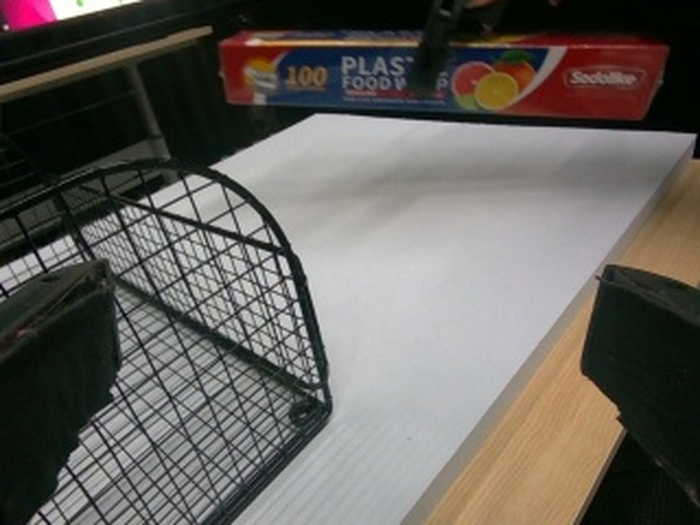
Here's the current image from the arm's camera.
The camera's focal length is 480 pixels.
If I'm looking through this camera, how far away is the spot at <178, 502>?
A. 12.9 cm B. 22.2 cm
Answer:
B
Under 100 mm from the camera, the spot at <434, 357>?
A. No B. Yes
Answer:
A
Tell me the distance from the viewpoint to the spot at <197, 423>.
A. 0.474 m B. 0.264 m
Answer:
B
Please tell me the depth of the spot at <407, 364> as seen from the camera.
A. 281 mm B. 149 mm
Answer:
A
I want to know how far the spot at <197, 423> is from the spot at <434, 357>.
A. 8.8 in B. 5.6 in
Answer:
B
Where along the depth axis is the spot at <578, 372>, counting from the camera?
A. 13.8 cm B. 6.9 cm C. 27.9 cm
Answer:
C
